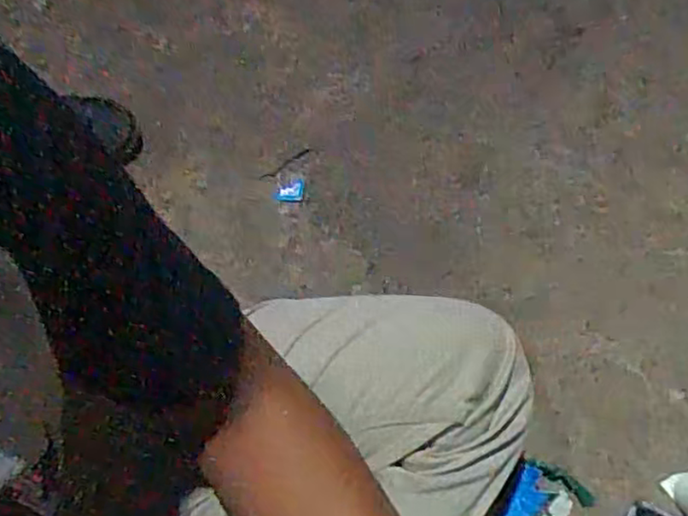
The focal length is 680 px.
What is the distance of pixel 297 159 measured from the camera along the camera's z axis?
0.785 metres

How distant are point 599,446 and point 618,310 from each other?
0.502 feet

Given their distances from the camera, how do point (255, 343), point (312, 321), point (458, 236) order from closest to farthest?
point (255, 343), point (312, 321), point (458, 236)

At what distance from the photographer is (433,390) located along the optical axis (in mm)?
467

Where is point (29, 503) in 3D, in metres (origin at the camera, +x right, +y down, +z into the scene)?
(-0.187, 0.146, 0.408)

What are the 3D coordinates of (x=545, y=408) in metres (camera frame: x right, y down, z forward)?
(0.189, 0.141, 0.642)

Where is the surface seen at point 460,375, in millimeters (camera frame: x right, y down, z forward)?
(80, 80, 468)

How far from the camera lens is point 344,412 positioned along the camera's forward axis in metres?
0.469

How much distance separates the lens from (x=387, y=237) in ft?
2.501

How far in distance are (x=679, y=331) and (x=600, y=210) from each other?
15.6 centimetres

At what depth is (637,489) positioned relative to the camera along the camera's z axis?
0.599 m

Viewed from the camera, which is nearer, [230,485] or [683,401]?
[230,485]

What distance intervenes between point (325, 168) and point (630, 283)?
1.154ft

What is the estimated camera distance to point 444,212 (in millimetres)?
774

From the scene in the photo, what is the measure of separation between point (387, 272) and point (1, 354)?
17.17 inches

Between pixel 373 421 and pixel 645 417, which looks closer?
pixel 373 421

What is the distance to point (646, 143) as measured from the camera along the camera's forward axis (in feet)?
2.628

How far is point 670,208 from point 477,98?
251mm

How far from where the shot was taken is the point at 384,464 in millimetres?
457

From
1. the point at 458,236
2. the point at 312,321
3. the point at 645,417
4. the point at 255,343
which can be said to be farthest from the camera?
the point at 458,236

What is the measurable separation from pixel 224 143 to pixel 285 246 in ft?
0.478

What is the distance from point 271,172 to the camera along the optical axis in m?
0.791
